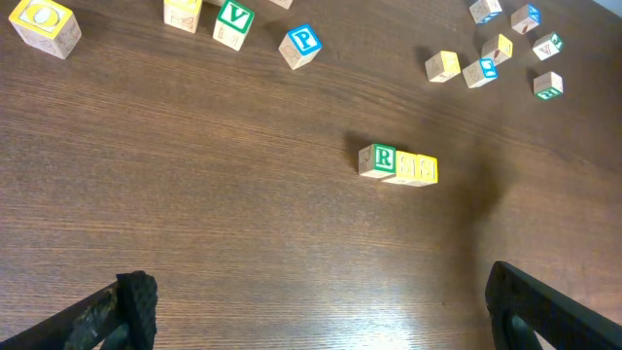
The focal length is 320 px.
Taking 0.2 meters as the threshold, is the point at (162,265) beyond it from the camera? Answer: yes
